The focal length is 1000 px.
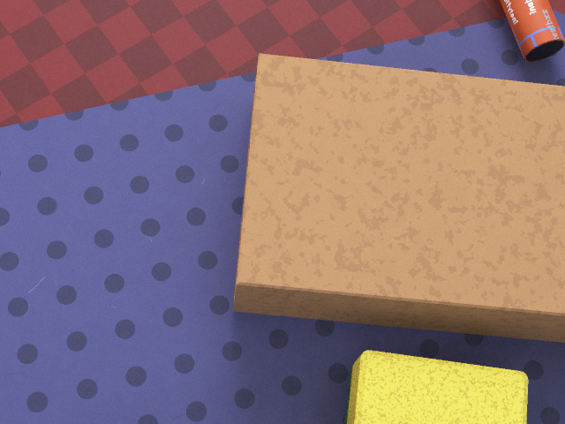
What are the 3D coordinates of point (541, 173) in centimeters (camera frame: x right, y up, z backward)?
(9.5, 1.4, -36.4)

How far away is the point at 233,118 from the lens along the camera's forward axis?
1.338ft

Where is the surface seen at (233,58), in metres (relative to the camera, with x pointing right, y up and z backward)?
(-0.021, 0.064, -0.418)

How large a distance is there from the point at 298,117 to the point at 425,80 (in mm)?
50

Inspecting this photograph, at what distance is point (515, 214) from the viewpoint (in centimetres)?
35.8

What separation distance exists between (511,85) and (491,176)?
0.04 meters

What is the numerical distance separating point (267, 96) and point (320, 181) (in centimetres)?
3.8

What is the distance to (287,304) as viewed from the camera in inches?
14.32

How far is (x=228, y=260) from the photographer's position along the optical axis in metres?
0.39

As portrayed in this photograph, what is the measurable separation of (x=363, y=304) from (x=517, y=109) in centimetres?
9.4

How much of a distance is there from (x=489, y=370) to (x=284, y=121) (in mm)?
115

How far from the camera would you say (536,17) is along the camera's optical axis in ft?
1.36

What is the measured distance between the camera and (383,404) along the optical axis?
0.35 metres

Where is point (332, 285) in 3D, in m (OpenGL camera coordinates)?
(0.017, -0.026, -0.344)

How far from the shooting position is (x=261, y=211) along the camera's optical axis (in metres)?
0.35

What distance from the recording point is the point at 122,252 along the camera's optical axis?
38.6 cm

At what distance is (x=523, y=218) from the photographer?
1.174ft

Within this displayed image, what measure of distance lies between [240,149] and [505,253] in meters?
0.12
